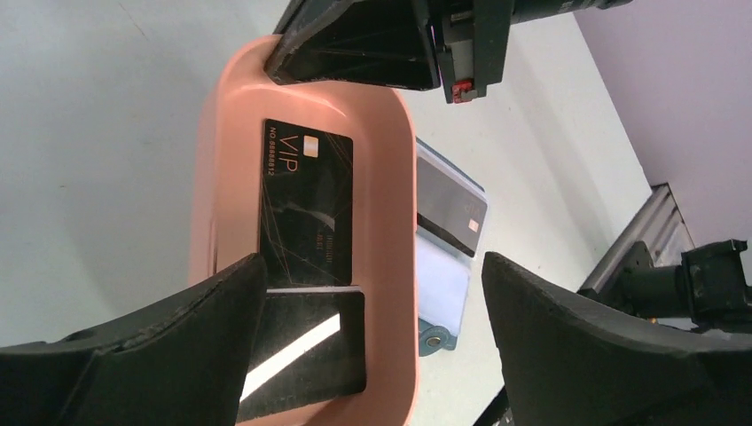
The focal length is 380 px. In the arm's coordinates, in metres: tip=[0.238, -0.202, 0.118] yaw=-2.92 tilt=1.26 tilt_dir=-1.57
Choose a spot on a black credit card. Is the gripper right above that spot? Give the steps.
Black credit card: pixel (306, 177)
Going straight down, the gripper lands at: (310, 278)
Gap right in the picture ~ -0.009 m
Gap up in the picture ~ 0.051 m
Picture right, in the arm's axes = (cos(yaw), sin(yaw)) = (cos(-2.92), sin(-2.92)) = (-0.976, -0.220)
Picture up, in the arm's axes = (-sin(yaw), cos(yaw)) = (0.220, -0.976)
Move = gap right * picture right + gap up * picture up = -0.009 * (-0.976, -0.220) + 0.051 * (0.220, -0.976) = (0.020, -0.048) m
New position = tip + move = (0.238, -0.202) + (0.020, -0.048) = (0.258, -0.250) m
Distance to move = sqrt(0.020**2 + (-0.048)**2) = 0.052 m
Lined up (within 0.02 m)? 0.052 >= 0.02, so no
